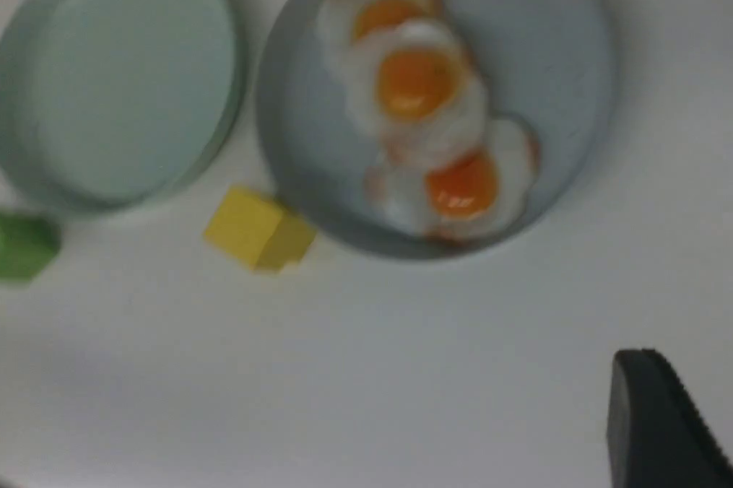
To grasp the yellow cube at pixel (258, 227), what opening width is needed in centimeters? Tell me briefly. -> 4.9 cm or so.
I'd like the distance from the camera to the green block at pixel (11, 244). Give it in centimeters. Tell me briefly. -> About 37.7 cm.
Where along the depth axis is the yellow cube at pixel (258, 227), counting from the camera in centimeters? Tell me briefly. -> Maybe 32.5 cm.
